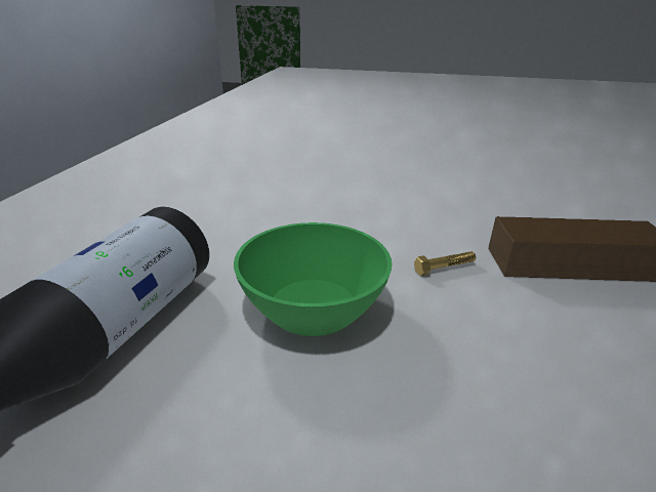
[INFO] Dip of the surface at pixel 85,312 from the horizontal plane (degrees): 54°
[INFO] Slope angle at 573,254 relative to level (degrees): 90°
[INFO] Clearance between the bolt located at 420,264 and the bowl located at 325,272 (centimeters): 4 centimetres
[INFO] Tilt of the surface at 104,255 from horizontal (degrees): 12°
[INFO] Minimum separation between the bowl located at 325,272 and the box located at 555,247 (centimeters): 9 centimetres
